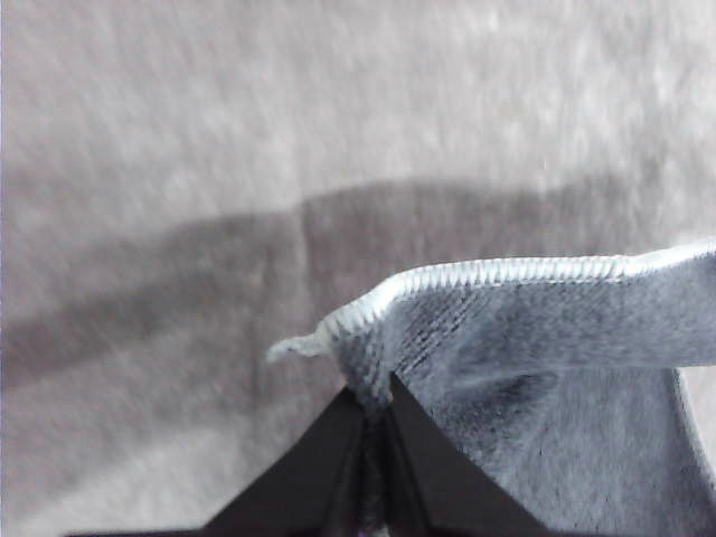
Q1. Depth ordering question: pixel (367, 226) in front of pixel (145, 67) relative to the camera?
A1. no

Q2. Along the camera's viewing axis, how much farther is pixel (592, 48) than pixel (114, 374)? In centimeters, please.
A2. 11.7 cm

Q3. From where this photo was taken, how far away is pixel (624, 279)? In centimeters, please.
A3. 17.8 cm

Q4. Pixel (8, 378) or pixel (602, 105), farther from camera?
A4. pixel (602, 105)

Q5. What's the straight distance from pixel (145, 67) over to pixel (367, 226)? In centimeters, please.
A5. 7.7 cm

